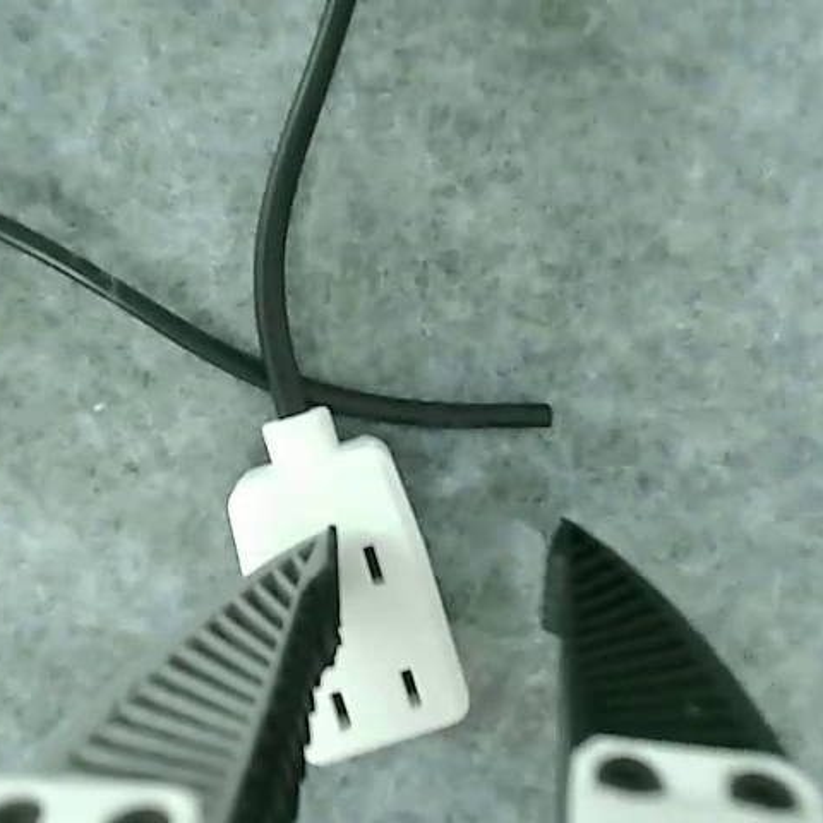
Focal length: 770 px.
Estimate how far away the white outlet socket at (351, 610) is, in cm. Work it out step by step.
Real span ≈ 5.5 cm
Endpoints: (287, 418), (395, 742)
Span in the image = sqrt((395 - 287)^2 + (742 - 418)^2) = 342 px
Distance = focal length * real span / span in the image = 770 * 5.5 / 342 = 12.4 cm
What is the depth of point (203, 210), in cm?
13.1
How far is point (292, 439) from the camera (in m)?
0.126
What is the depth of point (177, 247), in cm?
13.1
